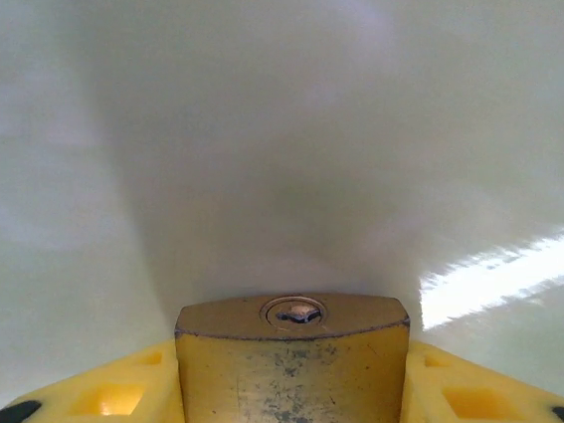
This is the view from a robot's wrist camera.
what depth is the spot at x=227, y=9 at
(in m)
Roughly 0.072 m from the viewpoint.
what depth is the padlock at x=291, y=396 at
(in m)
Roughly 0.073 m from the viewpoint.
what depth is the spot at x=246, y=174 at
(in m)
Roughly 0.081 m from the viewpoint.
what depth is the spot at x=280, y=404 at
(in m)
Roughly 0.074 m from the viewpoint.
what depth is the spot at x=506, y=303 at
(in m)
Roughly 0.092 m from the viewpoint.
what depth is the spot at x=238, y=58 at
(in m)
Roughly 0.074 m from the viewpoint.
